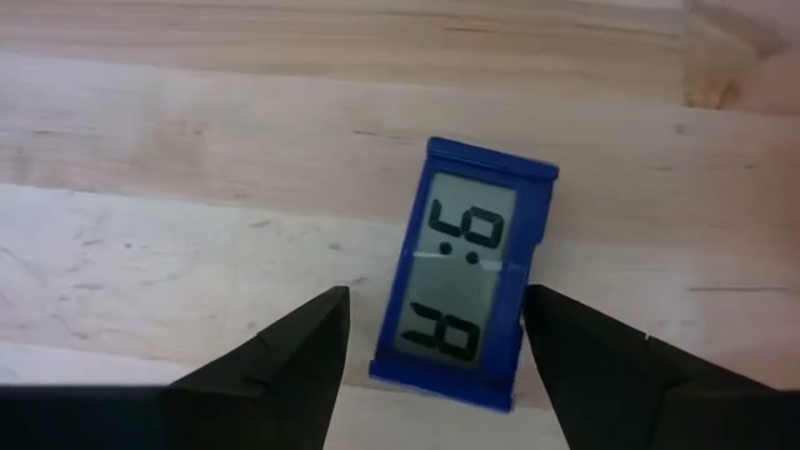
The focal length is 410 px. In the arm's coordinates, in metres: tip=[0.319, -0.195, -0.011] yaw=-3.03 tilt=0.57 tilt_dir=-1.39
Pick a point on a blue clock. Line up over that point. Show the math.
Blue clock: pixel (469, 290)
Spot straight below the gripper: (441, 299)
Offset right in the picture ≈ 0.007 m
Offset up in the picture ≈ 0.001 m
Picture right, in the arm's axes = (cos(yaw), sin(yaw)) = (cos(-3.03), sin(-3.03)) = (-0.994, -0.111)
Picture up, in the arm's axes = (-sin(yaw), cos(yaw)) = (0.111, -0.994)
Move = offset right * picture right + offset up * picture up = 0.007 * (-0.994, -0.111) + 0.001 * (0.111, -0.994) = (-0.007, -0.002) m
Goal = tip + move = (0.319, -0.195) + (-0.007, -0.002) = (0.312, -0.197) m
Distance to move = sqrt((-0.007)^2 + (-0.002)^2) = 0.007 m
Already lined up (within 0.02 m)? 0.007 < 0.02, so yes
